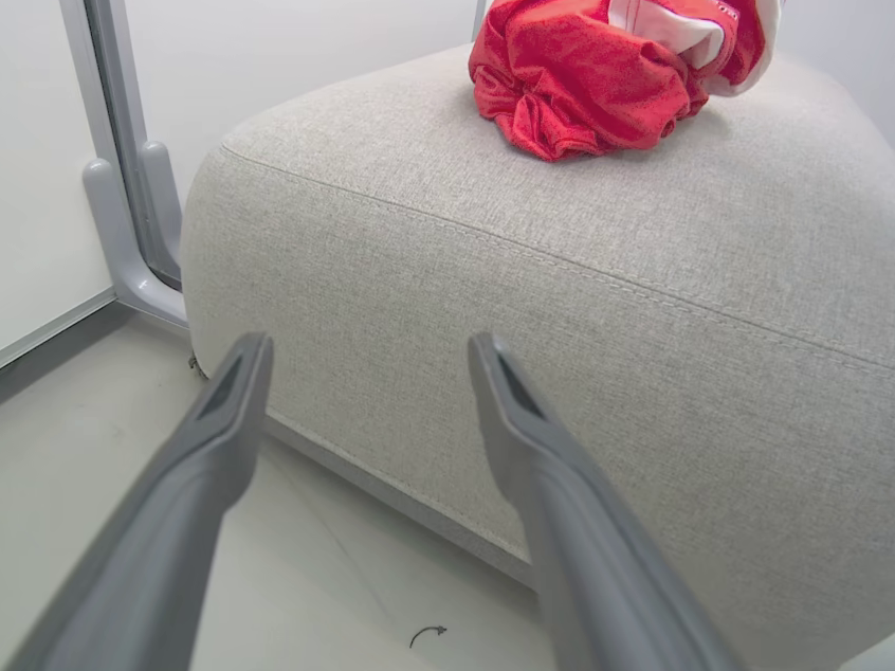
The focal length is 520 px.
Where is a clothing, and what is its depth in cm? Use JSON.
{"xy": [610, 40], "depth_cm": 28.4}
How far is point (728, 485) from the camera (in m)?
0.255
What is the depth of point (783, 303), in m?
0.246
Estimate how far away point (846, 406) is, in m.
0.228
